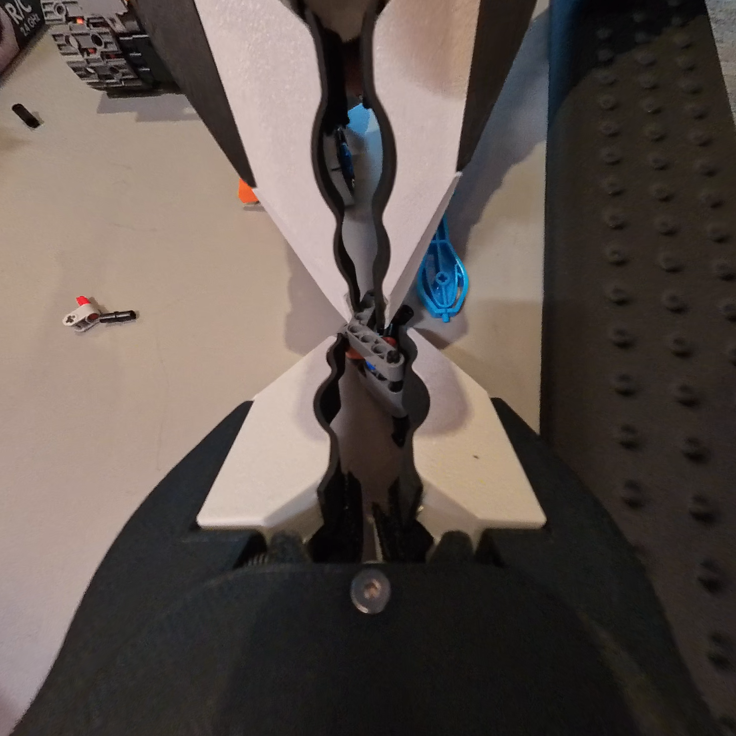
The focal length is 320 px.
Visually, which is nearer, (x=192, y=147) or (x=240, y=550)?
(x=240, y=550)

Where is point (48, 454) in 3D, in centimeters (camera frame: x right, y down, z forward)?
(-15.1, 4.1, 15.5)

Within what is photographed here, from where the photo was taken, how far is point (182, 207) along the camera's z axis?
0.659 feet

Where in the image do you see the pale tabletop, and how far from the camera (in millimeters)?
(156, 231), 196 millimeters

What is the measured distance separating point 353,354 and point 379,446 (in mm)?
44

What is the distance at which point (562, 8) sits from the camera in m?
0.230

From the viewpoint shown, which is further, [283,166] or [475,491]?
[283,166]

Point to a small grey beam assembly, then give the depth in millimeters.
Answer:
[374,348], 119 millimeters

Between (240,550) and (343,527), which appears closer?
(240,550)

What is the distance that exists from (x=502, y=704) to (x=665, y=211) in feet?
0.710

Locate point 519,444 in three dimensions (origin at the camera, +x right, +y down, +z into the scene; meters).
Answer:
(0.037, 0.019, 0.078)

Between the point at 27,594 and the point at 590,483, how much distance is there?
0.233 meters

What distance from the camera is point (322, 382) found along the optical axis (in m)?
0.100

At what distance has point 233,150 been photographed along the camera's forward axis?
0.090 metres

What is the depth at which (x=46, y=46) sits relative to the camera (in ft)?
0.852

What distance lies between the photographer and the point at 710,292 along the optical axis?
0.472 feet

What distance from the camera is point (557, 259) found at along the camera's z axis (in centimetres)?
16.5

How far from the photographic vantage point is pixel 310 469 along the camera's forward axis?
7.3 cm

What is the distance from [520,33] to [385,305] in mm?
80
